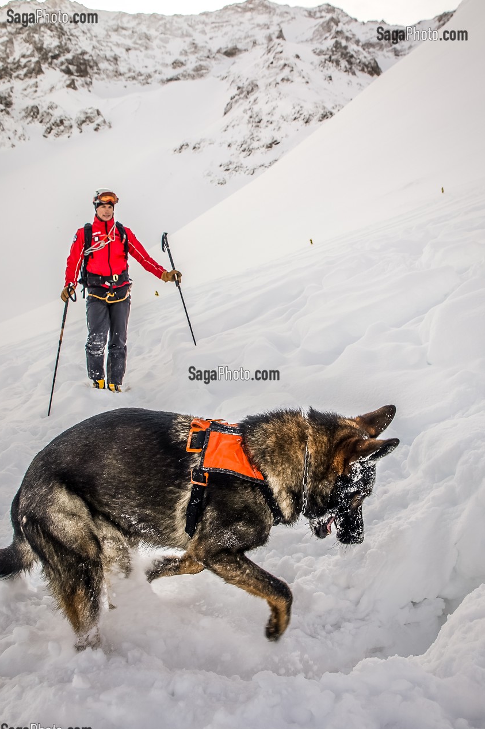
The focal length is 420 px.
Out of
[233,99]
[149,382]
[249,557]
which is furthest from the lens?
[233,99]

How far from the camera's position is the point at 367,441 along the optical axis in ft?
8.82

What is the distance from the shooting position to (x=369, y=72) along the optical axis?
7512 cm

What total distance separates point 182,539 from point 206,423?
85 cm

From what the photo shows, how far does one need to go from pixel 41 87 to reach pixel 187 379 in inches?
3631

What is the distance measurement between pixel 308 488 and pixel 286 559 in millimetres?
893

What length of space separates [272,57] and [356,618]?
8146 cm

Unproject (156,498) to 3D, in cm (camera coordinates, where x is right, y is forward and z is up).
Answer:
(-60, 286, -93)

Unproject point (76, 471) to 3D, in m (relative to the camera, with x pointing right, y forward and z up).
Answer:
(-1.12, 2.76, -0.73)

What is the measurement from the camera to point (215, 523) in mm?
2799

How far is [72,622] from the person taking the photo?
2.66 meters

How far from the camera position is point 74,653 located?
260 cm

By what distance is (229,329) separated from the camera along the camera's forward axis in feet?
25.5

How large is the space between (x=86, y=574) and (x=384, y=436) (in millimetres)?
2977

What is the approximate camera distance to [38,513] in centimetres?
265

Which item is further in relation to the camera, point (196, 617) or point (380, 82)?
point (380, 82)

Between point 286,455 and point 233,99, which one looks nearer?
point 286,455

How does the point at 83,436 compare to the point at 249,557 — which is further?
the point at 249,557

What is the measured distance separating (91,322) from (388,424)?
16.1ft

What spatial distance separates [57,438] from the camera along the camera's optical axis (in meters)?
3.04

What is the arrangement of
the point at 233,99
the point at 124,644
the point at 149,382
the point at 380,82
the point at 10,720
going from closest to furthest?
1. the point at 10,720
2. the point at 124,644
3. the point at 149,382
4. the point at 380,82
5. the point at 233,99

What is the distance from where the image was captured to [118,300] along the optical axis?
21.7 feet

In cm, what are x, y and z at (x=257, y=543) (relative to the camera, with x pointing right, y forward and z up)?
(10, 289, -126)
